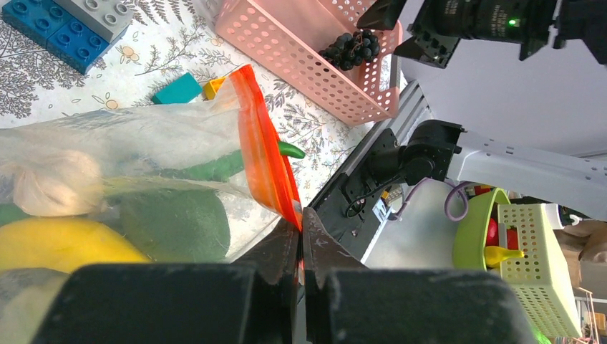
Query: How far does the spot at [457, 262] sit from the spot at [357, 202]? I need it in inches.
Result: 14.0in
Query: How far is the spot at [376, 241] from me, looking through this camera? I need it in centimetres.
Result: 52.6cm
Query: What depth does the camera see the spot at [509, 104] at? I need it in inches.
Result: 26.5in
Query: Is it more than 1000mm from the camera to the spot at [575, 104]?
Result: no
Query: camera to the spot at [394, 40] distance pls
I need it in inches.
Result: 20.7in
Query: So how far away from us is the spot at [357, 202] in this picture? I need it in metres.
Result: 0.499m
